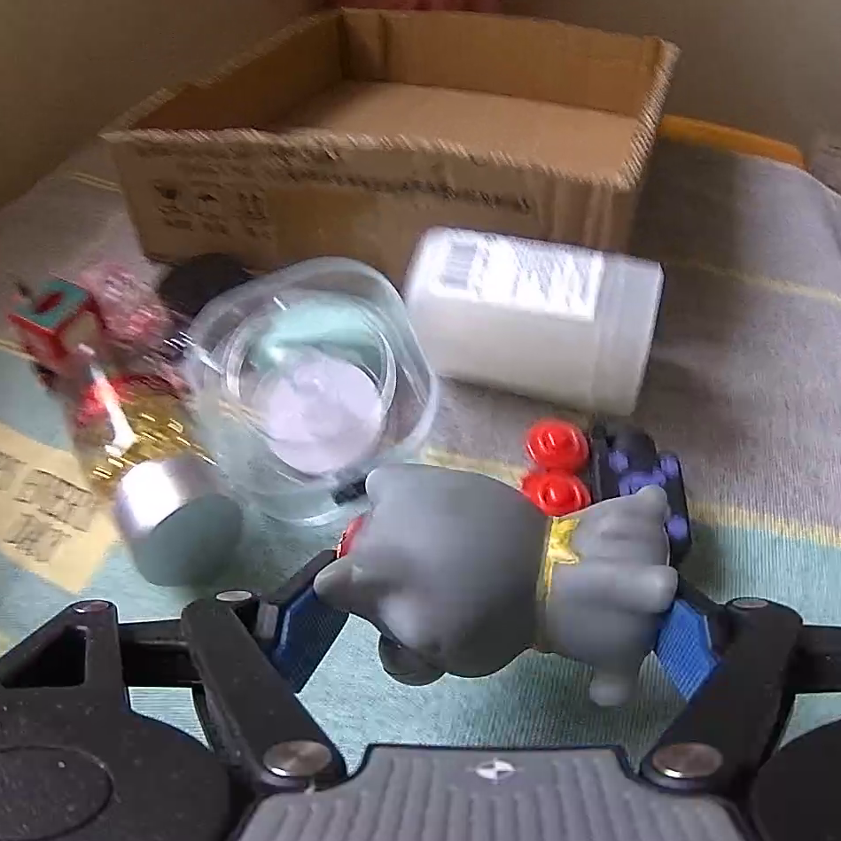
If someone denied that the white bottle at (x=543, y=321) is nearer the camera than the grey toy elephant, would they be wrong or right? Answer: right
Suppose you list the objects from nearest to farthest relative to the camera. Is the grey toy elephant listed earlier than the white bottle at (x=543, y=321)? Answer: yes
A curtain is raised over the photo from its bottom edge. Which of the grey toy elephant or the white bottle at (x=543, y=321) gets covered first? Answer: the grey toy elephant
